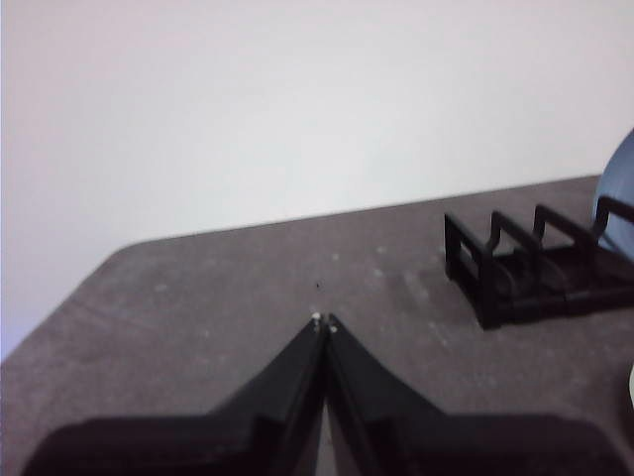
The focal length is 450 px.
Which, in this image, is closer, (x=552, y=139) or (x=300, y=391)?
(x=300, y=391)

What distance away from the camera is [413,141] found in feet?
2.56

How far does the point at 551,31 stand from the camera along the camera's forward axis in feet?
2.40

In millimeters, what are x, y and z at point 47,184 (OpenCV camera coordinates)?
(-465, -90, 758)

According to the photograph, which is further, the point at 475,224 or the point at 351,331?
the point at 475,224

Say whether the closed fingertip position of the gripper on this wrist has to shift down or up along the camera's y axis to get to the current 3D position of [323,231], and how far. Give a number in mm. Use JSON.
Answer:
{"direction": "up", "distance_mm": 38}

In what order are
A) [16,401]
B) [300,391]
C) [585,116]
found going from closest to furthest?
[300,391]
[16,401]
[585,116]

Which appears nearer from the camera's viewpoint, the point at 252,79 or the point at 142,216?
the point at 252,79

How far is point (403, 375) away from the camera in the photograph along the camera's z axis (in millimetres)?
379

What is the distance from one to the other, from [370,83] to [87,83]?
1.475ft

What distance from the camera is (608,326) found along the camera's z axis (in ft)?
1.31

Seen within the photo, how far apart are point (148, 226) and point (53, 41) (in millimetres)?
317

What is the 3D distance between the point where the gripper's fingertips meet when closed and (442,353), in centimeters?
29.6

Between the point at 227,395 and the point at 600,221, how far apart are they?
428 millimetres

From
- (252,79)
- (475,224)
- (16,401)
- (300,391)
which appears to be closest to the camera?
(300,391)

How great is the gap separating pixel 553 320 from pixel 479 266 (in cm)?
8.6

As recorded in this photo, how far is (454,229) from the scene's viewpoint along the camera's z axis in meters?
0.49

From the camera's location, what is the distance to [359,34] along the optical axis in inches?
28.15

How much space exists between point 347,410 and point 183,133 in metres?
0.73

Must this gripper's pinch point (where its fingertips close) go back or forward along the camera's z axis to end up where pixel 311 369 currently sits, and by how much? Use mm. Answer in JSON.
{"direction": "back", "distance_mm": 33}

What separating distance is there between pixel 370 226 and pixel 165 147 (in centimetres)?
36.6

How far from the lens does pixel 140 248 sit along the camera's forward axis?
77.3 cm

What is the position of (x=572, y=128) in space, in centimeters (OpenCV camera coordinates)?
(43.4, -19.3, 79.4)

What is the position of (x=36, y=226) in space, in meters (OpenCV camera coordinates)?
(-0.497, -0.021, 0.780)

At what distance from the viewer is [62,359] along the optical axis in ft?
1.54

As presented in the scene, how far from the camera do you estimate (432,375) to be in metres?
0.37

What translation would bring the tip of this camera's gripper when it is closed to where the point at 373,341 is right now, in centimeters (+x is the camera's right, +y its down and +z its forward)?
(4.7, 7.1, 29.6)
